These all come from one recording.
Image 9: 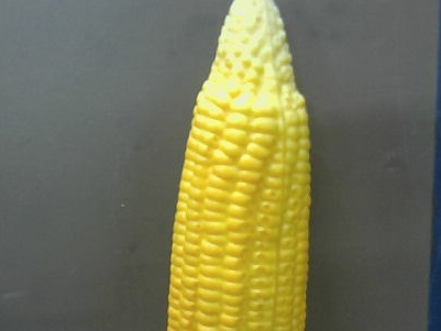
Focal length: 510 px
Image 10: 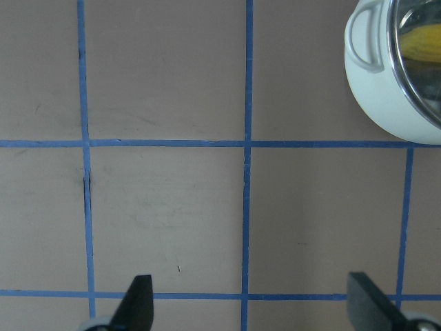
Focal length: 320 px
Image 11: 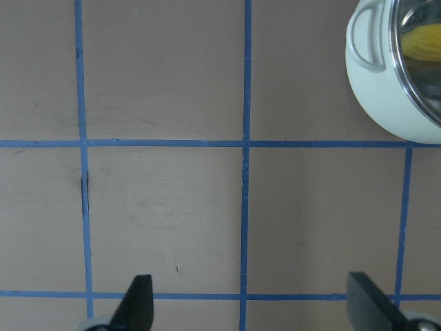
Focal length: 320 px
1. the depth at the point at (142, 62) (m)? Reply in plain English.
The picture puts the point at (142, 62) at a depth of 0.457 meters.
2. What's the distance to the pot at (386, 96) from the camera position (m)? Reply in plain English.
The estimated depth of the pot at (386, 96) from the camera is 0.362 meters.
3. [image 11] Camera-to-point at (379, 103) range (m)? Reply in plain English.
Measured from the camera, the point at (379, 103) is 0.383 meters away.
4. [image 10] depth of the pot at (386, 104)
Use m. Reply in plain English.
Along the camera's viewing axis, the pot at (386, 104) is 0.373 meters out.
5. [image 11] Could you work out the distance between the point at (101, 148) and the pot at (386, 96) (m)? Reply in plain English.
The distance of the point at (101, 148) from the pot at (386, 96) is about 0.386 meters.
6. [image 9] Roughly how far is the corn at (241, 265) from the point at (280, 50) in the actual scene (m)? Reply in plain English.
Straight-line distance, the corn at (241, 265) to the point at (280, 50): 0.069 meters.
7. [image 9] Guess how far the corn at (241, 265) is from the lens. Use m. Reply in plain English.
Relative to the camera, the corn at (241, 265) sits at a depth of 0.159 meters.
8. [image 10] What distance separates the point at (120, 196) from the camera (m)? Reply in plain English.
The distance between the lens and the point at (120, 196) is 0.482 meters.
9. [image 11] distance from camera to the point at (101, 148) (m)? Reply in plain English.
The estimated depth of the point at (101, 148) from the camera is 0.471 meters.
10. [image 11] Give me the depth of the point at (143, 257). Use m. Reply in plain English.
The estimated depth of the point at (143, 257) from the camera is 0.489 meters.
